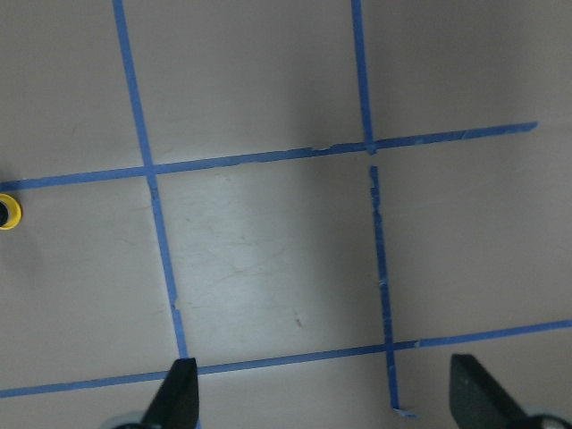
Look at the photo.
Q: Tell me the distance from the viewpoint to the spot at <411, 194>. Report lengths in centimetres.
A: 46 centimetres
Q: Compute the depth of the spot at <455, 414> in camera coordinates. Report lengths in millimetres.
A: 131 millimetres
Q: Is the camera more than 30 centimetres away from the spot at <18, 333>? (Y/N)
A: Y
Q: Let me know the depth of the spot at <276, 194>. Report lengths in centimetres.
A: 45 centimetres
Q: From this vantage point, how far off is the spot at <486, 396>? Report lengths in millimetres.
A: 112 millimetres
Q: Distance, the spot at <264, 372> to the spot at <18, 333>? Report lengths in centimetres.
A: 29 centimetres
